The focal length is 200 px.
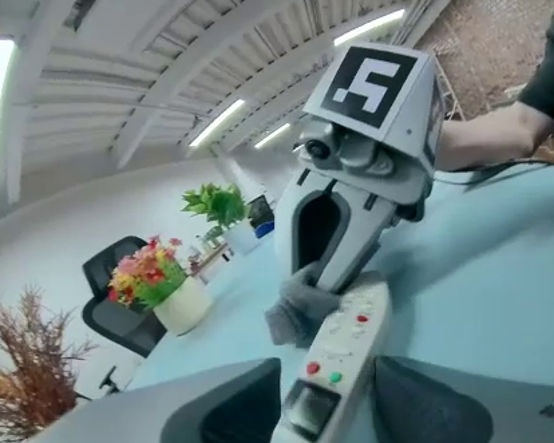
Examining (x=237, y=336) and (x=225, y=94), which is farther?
(x=225, y=94)

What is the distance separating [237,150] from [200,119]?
2.10 metres

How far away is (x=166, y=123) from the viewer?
3927mm

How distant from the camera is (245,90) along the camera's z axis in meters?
4.34

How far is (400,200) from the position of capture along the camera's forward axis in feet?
0.45

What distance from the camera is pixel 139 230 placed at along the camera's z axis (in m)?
3.28

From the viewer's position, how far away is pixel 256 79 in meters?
4.21

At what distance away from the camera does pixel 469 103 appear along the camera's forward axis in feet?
10.65

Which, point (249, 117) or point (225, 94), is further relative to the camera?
point (249, 117)

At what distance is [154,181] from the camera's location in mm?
3987

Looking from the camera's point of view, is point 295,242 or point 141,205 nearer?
point 295,242

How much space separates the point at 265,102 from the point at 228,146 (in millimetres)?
1715

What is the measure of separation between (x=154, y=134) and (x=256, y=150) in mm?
3516

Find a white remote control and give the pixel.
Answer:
(335,360)

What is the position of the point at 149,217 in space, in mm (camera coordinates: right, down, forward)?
(-2294, -127, 3547)

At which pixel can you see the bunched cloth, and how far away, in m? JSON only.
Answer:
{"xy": [299, 309], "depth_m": 0.154}

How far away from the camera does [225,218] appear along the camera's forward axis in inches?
30.82

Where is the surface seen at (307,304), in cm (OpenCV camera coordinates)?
(2.2, 6.6, 15.1)

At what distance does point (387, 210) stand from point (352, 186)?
0.04 m
